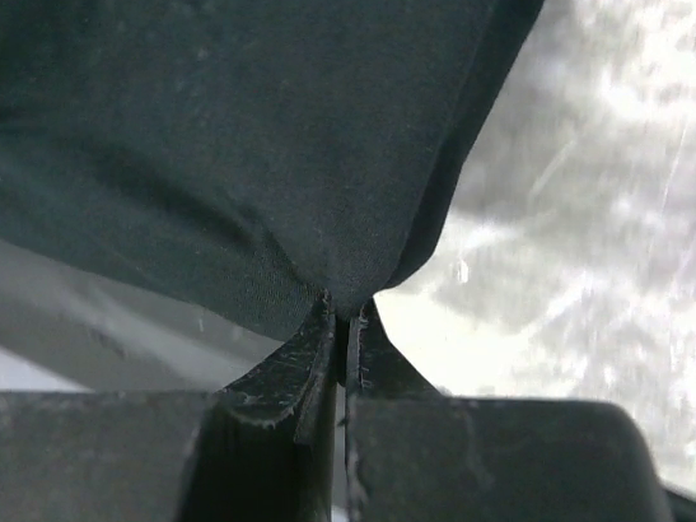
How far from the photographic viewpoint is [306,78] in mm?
216

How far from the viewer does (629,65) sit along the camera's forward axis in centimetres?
19.6

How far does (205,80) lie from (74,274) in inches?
7.47

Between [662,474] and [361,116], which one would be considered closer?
[361,116]

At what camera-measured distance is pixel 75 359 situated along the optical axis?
37.6 cm

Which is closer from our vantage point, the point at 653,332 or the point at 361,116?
the point at 361,116

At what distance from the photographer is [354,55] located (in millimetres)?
209

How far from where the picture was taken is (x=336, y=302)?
0.440 feet

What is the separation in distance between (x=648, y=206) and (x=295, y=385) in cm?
19.7

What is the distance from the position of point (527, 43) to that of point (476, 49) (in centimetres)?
2.5

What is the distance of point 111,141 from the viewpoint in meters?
0.24

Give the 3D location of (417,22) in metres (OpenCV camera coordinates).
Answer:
(0.029, -0.098, 0.200)

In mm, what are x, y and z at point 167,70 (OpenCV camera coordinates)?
(-84, -88, 230)

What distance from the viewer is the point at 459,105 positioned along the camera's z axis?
0.21 m

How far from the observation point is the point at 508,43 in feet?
0.67

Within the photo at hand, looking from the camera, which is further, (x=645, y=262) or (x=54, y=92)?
(x=54, y=92)
